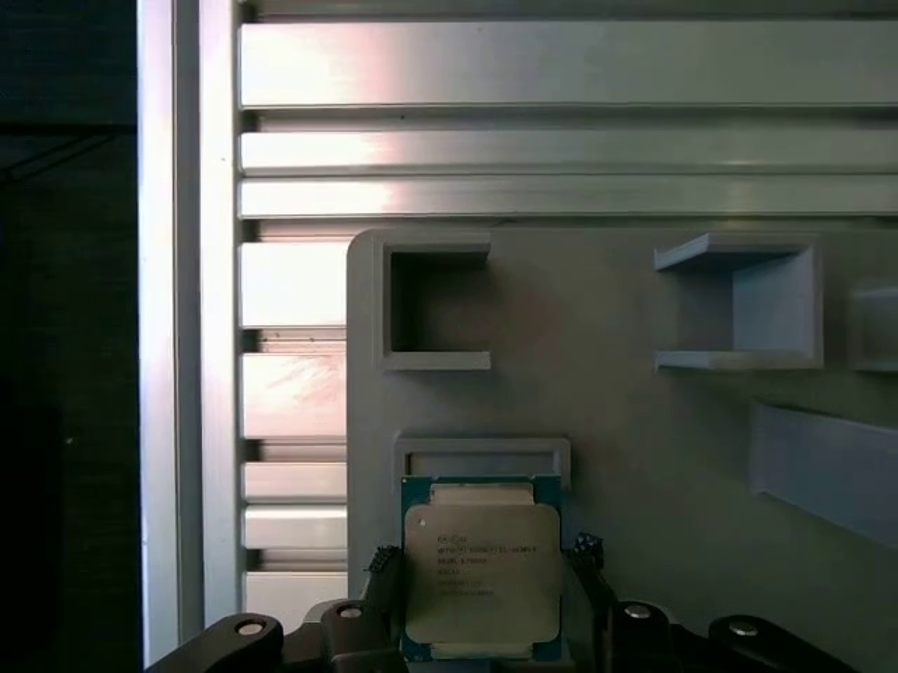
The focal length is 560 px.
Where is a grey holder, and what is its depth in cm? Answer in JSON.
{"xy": [749, 311], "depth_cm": 18.3}
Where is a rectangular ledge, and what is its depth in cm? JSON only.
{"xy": [831, 466], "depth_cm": 15.6}
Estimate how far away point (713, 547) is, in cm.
19.4
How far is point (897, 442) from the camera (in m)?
0.134
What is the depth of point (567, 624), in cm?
14.2
